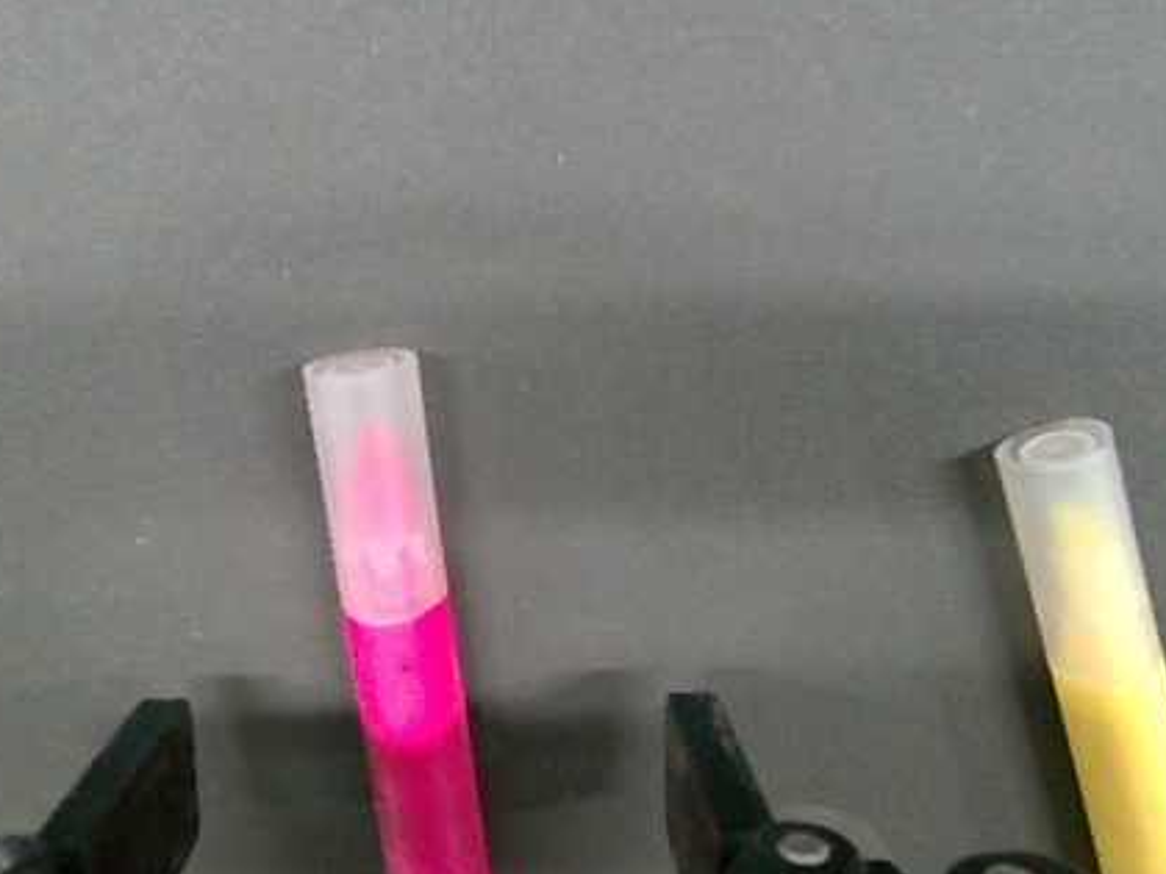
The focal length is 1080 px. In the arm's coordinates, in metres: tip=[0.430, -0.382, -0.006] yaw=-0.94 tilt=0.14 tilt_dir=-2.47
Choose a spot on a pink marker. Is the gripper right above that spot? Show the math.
Pink marker: at (403, 703)
Where the gripper would land: (432, 787)
Error right in the picture ≈ -0.002 m
Error up in the picture ≈ 0.020 m
Picture right, in the arm's axes = (cos(yaw), sin(yaw)) = (cos(-0.94), sin(-0.94)) = (0.590, -0.808)
Picture up, in the arm's axes = (-sin(yaw), cos(yaw)) = (0.808, 0.590)
Move = error right · picture right + error up · picture up = -0.002 · (0.590, -0.808) + 0.020 · (0.808, 0.590) = (0.015, 0.013) m
Goal = tip + move = (0.430, -0.382) + (0.015, 0.013) = (0.445, -0.369) m
Distance to move = √(0.015² + 0.013²) = 0.01985 m
Lined up (within 0.02 m)? 0.01985 < 0.02, so yes
